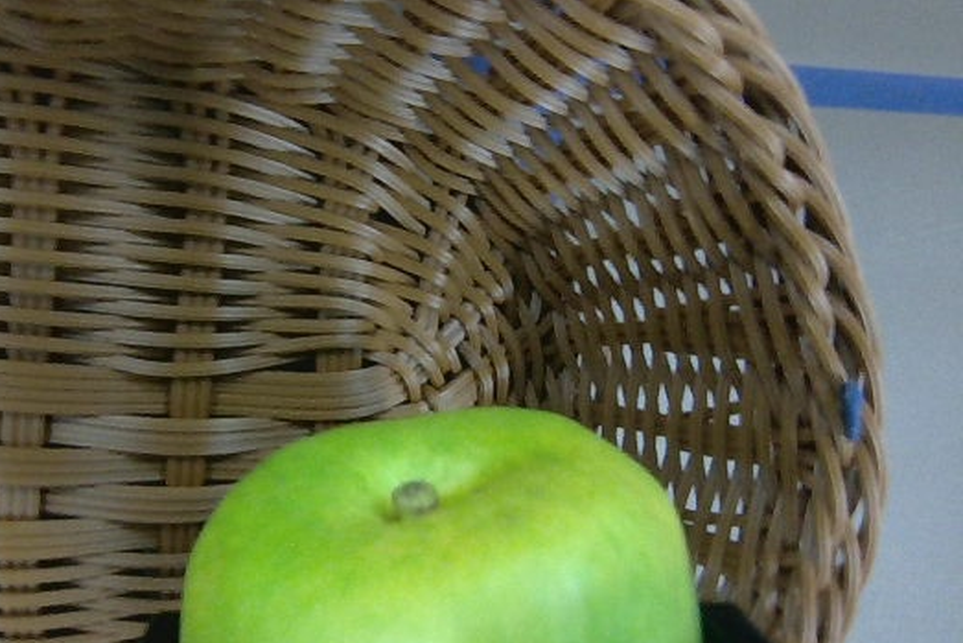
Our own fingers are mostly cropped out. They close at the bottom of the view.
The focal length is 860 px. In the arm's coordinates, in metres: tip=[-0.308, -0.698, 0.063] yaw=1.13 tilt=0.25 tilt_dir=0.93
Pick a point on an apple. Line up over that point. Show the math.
Apple: at (450, 588)
Where the gripper would land: (386, 546)
Error right in the picture ≈ -0.010 m, after correcting for the viewing angle (in raw pixels, the point is right of the landing spot)
Error up in the picture ≈ 0.028 m, after correcting for the viewing angle (in raw pixels, the point is below the landing spot)
Picture right, in the arm's axes = (cos(yaw), sin(yaw)) = (cos(1.13), sin(1.13)) = (0.427, 0.904)
Picture up, in the arm's axes = (-sin(yaw), cos(yaw)) = (-0.904, 0.427)
Move = error right × picture right + error up × picture up = -0.010 × (0.427, 0.904) + 0.028 × (-0.904, 0.427) = (-0.030, 0.003) m
New position = tip + move = (-0.308, -0.698) + (-0.030, 0.003) = (-0.338, -0.695) m
Length of the move = √((-0.030)² + 0.003²) = 0.030 m
Lined up already (within 0.02 m)? 0.030 ≥ 0.02, so no
